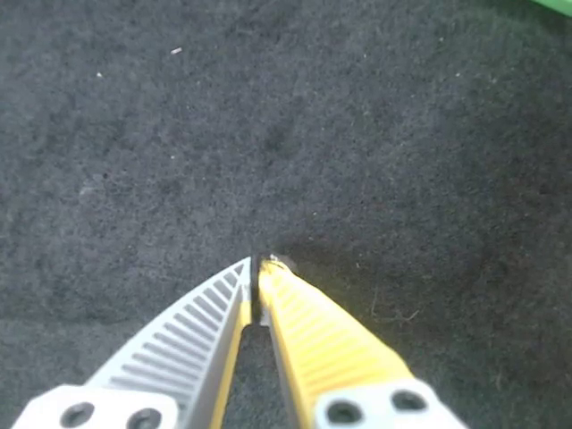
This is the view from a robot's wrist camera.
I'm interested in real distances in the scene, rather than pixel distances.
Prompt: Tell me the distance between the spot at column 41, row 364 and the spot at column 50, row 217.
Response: around 5.2cm

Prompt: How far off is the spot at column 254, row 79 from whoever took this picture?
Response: around 12.3cm

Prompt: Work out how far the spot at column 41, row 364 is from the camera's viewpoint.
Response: around 14.0cm

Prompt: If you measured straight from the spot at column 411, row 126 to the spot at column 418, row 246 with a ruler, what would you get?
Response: around 3.8cm

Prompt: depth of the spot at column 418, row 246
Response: around 13.1cm

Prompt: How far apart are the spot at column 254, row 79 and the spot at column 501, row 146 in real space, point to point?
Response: around 7.8cm

